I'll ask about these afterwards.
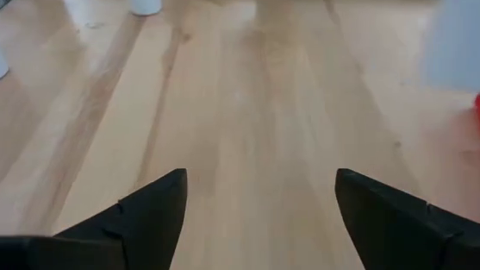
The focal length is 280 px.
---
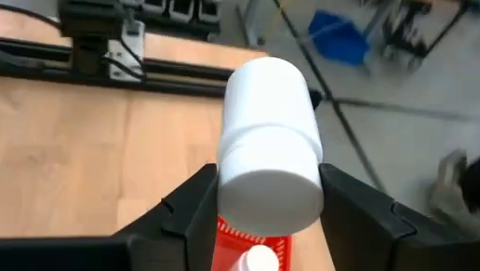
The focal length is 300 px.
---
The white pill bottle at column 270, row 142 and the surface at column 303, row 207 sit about 0.023 m from each other.
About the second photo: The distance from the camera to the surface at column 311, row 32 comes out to 2.804 m.
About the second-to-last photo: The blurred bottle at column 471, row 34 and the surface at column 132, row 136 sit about 0.214 m from each other.
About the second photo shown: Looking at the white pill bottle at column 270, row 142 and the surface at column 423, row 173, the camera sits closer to the white pill bottle at column 270, row 142.
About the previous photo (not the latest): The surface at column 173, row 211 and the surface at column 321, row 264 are 0.107 m apart.
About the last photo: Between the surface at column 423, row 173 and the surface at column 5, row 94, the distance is 2.288 m.
